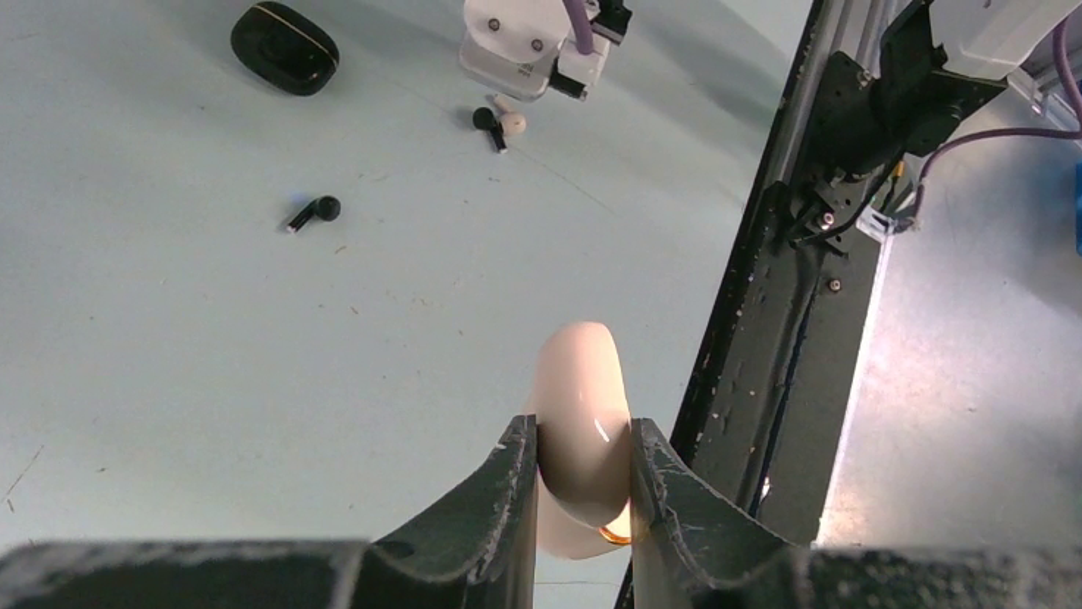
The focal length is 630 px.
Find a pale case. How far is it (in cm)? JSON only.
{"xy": [579, 374], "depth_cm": 14.7}
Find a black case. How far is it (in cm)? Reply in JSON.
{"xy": [284, 47], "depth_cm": 36.0}
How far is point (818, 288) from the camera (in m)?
0.519
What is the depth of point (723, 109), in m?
0.525
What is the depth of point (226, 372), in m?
0.332
